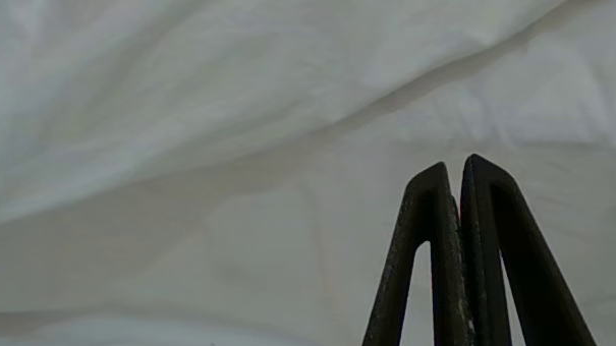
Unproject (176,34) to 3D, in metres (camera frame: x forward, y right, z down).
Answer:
(0.383, -0.070, -0.076)

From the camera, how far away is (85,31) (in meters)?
0.381

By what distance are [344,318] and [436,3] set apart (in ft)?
0.748

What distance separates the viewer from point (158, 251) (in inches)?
20.09

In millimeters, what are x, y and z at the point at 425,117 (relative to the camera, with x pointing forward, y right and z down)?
(398, 72, -34)

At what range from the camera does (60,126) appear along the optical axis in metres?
0.395

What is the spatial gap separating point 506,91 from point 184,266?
27.1cm

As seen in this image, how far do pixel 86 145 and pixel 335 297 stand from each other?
192mm

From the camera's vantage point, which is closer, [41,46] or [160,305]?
[41,46]

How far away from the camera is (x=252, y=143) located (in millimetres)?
409

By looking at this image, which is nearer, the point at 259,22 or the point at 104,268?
the point at 259,22

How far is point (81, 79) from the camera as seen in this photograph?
384mm

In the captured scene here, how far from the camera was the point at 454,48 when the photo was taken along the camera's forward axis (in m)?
0.392

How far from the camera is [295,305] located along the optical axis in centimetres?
48.9

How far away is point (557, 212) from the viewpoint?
398 millimetres

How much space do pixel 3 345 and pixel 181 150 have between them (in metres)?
0.307

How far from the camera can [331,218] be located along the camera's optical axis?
1.450 ft

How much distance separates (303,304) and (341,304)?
0.030 meters

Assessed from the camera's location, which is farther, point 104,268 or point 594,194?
point 104,268

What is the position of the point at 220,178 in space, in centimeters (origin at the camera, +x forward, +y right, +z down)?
(45.6, -5.6, 0.4)

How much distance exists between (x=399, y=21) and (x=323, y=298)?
0.203m
